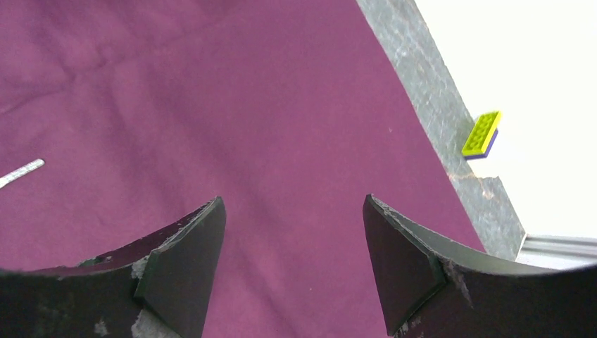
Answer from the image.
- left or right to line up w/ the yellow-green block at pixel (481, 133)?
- Right
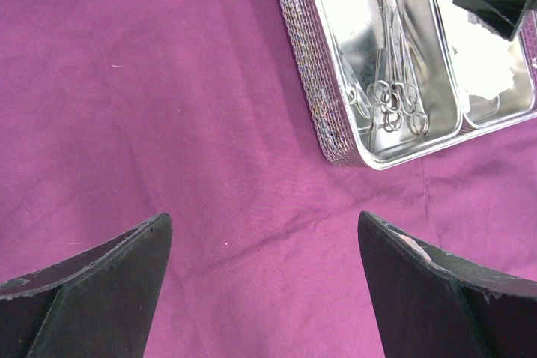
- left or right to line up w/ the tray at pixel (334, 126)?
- Right
